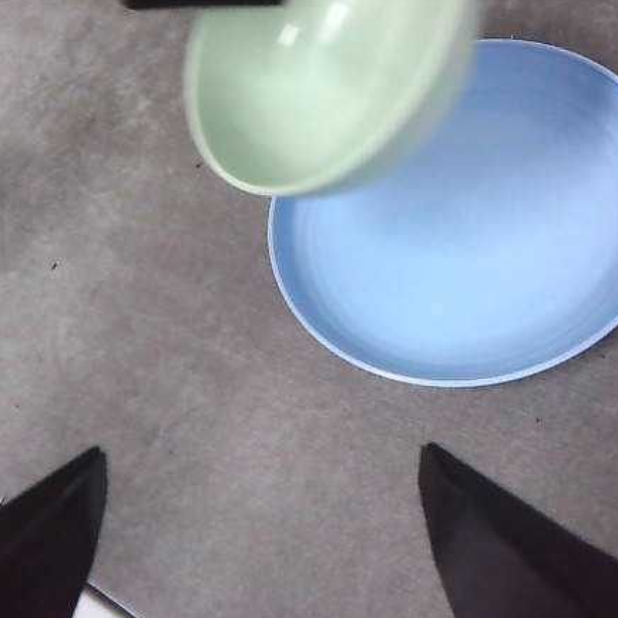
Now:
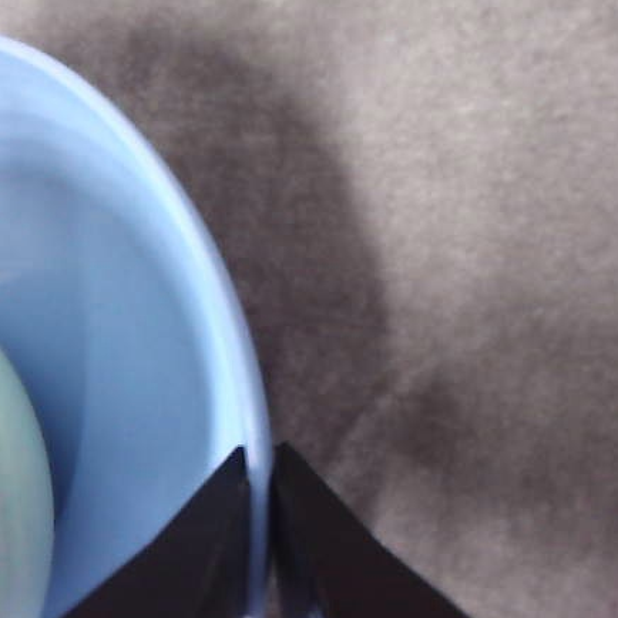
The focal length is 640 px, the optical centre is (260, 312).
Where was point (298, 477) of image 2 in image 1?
on the gripper
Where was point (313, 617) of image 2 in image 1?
on the gripper
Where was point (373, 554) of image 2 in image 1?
on the gripper
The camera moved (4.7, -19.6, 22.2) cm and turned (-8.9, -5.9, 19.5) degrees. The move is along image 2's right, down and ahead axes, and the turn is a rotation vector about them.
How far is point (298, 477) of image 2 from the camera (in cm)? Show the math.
Match in image 1: it moves with the camera, so can't triangulate
Depth: about 10.5 cm
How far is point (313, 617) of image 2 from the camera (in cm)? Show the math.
Match in image 1: it moves with the camera, so can't triangulate
Depth: about 8.1 cm
